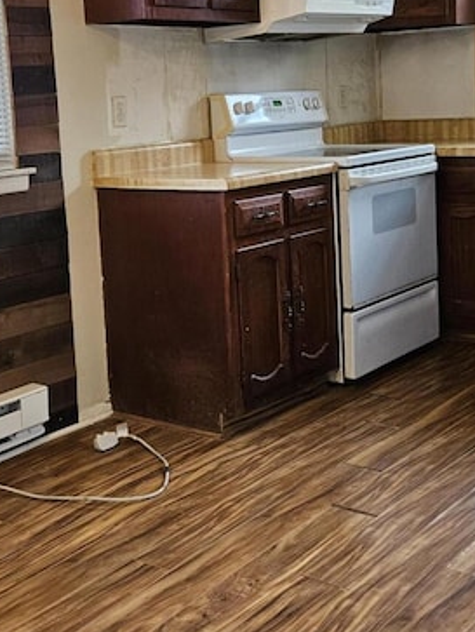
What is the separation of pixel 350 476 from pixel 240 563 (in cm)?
62

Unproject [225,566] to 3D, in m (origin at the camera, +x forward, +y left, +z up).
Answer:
(2.56, 0.03, -0.64)

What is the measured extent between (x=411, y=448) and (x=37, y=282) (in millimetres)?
1415

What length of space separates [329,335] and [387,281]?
38 centimetres

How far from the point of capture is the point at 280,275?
352 centimetres

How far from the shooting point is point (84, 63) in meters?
3.44

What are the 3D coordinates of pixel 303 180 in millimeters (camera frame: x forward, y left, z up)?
(3567, -251, 516)

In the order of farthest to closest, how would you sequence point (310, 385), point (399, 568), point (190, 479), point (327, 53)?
1. point (327, 53)
2. point (310, 385)
3. point (190, 479)
4. point (399, 568)

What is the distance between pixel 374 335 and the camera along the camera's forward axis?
393cm

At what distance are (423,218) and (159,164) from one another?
1224mm

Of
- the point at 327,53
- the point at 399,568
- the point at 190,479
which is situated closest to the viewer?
the point at 399,568

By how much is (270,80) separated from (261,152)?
1.37 feet

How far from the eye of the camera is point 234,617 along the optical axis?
233cm

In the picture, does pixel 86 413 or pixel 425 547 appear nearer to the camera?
pixel 425 547

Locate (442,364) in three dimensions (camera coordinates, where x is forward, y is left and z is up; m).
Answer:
(4.14, -0.88, -0.20)

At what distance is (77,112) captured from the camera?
11.3 ft

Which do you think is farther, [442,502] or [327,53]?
[327,53]

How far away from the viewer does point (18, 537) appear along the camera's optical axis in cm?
280

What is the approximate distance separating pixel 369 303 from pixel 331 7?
1.22 meters

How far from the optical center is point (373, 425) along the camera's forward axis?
3.49 m

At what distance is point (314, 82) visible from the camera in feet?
15.2

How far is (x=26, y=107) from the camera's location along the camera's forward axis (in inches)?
129
